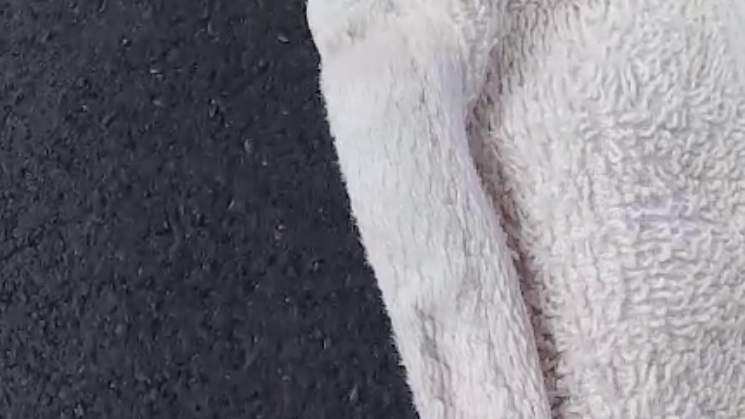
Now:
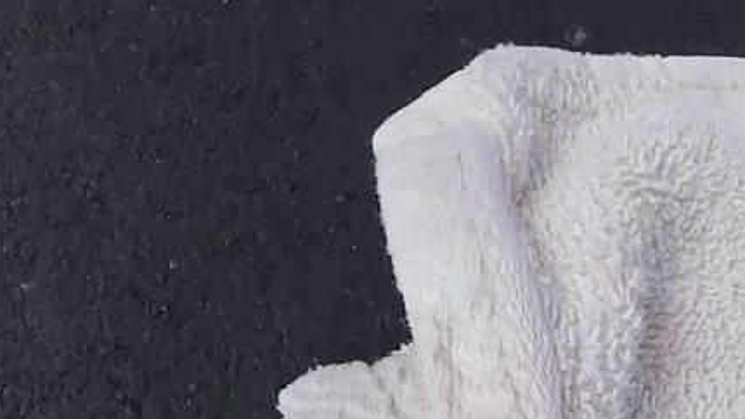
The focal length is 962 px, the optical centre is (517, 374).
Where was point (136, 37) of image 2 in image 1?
out of view
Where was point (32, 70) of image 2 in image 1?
out of view
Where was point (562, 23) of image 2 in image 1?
out of view
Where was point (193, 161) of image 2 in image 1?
out of view
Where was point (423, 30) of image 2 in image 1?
out of view
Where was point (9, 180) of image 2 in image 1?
out of view
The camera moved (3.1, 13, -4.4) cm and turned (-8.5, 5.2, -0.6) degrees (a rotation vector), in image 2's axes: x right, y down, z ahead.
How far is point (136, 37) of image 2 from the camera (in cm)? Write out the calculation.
Same point in image 1: out of view, so can't triangulate
Depth by eye: about 14.9 cm
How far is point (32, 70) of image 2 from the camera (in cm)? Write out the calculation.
Same point in image 1: out of view, so can't triangulate
Depth by eye: about 14.5 cm
